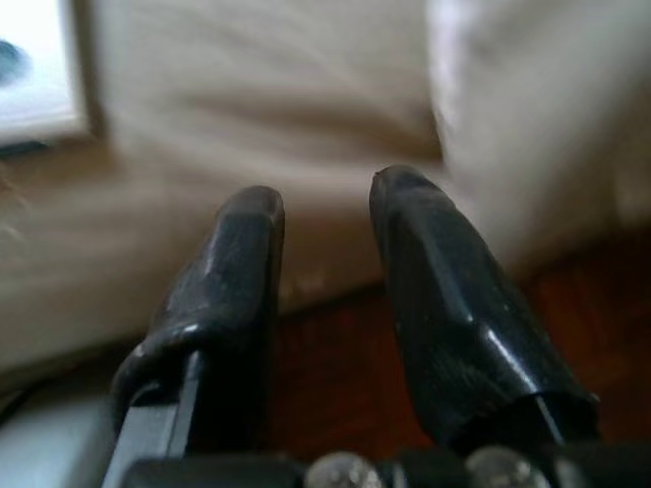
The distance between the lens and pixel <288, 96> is 15.0 centimetres.
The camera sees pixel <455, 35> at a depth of 14.7 centimetres.
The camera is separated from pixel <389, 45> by 15.5 centimetres.
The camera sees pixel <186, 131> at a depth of 14.5 centimetres.
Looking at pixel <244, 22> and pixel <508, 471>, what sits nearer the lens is pixel <508, 471>.
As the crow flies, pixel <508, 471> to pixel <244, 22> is 15.9 centimetres.
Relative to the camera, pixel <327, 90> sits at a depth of 15.1 centimetres.
